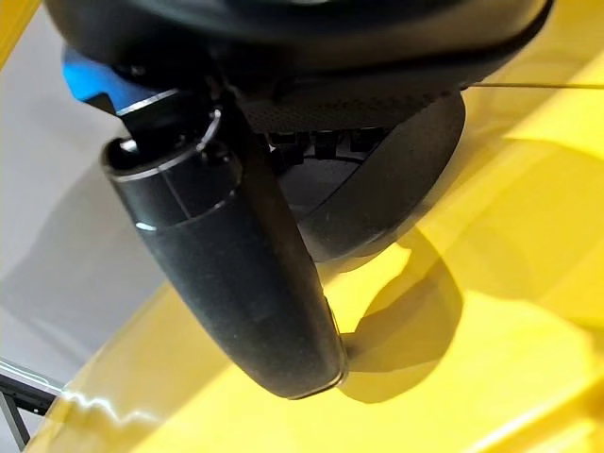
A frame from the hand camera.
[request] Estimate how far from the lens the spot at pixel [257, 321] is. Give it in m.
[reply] 0.068 m
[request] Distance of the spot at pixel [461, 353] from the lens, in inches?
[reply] 3.2 in
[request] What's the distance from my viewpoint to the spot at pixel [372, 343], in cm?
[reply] 10.2 cm
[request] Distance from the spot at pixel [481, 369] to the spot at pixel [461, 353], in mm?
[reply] 6 mm
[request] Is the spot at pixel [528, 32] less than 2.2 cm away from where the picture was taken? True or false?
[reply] false
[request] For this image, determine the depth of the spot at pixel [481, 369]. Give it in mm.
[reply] 77 mm
